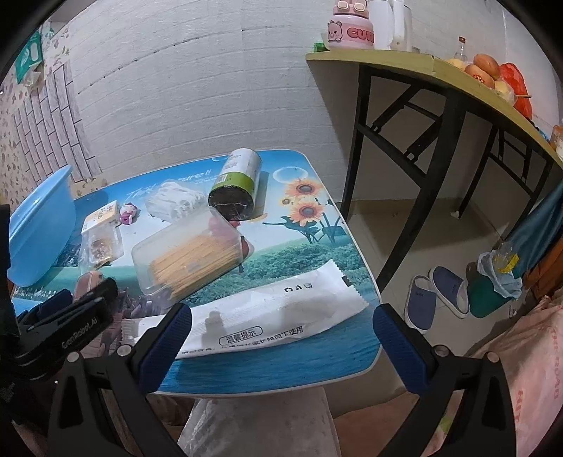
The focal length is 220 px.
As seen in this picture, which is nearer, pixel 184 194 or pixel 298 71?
pixel 184 194

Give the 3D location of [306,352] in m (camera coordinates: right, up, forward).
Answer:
(0.016, -0.075, 0.131)

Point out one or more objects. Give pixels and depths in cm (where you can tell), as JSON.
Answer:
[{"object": "clear stick box", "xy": [190, 257]}, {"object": "green-labelled can", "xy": [236, 186], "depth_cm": 19.7}, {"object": "tall desk", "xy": [422, 67]}, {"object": "long white packet", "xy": [260, 316], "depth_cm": 13.8}, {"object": "green bin", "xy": [489, 299]}]

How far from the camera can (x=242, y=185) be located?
0.657ft

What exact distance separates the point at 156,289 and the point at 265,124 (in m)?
0.718

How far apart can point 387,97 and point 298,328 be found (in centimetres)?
83.5

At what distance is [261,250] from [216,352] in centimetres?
10.1

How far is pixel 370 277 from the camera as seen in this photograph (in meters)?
0.170

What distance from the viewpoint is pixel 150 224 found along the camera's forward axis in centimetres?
23.1

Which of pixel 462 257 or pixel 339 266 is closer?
pixel 339 266

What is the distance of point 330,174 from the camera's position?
0.884 meters

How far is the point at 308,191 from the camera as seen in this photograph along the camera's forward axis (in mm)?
264

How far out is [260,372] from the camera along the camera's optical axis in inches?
4.77

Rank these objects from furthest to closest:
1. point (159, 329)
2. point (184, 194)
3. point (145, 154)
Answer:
point (145, 154), point (184, 194), point (159, 329)

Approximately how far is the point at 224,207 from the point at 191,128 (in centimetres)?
64.2

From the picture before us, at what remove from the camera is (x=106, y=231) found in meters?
0.206

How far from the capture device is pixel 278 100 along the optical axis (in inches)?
24.81

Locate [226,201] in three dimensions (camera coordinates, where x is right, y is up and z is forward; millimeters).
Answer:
(-56, 40, 206)
